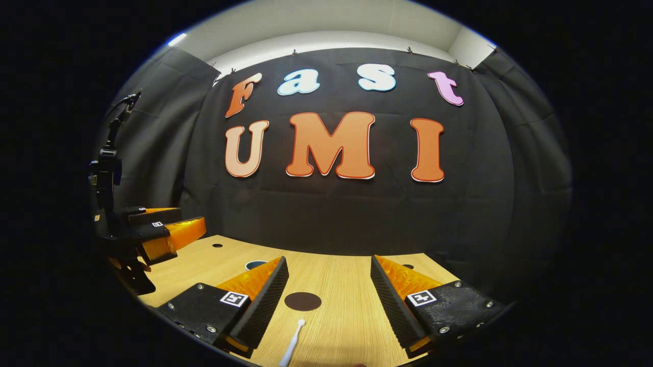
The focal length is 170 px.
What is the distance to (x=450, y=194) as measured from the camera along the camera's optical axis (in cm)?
53.5

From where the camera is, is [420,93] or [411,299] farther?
[420,93]

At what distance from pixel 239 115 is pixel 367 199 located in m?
0.854

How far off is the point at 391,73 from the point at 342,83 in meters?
0.273

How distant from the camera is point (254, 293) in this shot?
0.077 meters

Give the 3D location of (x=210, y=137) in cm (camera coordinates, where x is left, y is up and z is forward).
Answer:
(75.6, 37.1, 79.0)

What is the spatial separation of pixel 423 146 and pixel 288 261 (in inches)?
28.63

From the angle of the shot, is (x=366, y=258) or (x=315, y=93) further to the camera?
(x=315, y=93)

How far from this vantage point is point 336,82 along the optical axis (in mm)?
633

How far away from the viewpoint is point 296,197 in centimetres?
67.7

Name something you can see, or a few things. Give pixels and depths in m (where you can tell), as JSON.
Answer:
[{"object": "cable", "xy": [117, 104]}, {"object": "coaster", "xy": [302, 301], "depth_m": 0.293}, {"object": "white toothbrush", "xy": [292, 344]}, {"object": "wooden desktop", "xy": [342, 285], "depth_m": 0.384}]

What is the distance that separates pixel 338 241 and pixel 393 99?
0.744m

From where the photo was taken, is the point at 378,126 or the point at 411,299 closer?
the point at 411,299

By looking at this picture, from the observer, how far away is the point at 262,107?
2.335 feet

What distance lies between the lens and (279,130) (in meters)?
0.683

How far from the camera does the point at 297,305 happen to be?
275 mm

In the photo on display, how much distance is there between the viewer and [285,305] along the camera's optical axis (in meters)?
0.269

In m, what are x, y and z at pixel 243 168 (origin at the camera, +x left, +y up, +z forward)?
(0.432, 0.118, 0.735)
